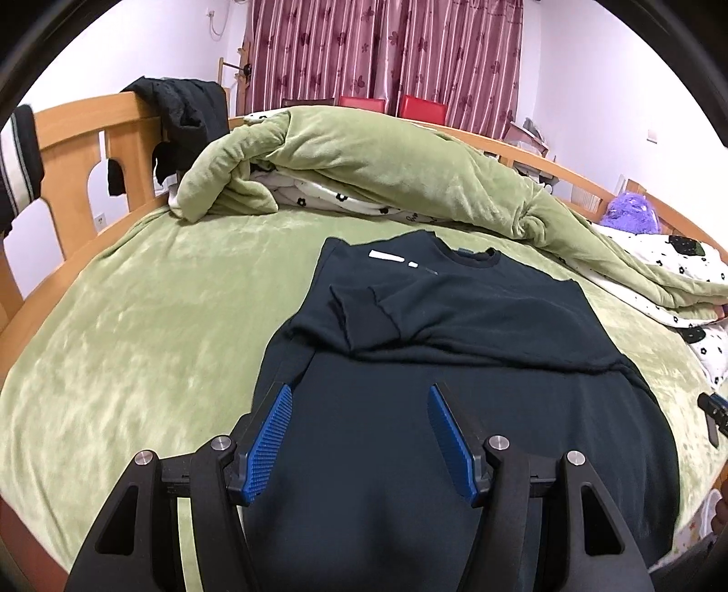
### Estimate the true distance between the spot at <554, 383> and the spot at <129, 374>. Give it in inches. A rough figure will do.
20 inches

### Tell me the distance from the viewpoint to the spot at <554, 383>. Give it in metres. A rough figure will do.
0.29 metres

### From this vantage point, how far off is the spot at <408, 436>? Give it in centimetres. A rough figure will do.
23 centimetres

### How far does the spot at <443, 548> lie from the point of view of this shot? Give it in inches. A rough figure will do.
6 inches

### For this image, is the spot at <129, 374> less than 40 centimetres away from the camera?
yes

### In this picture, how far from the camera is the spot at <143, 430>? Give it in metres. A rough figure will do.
0.19 metres

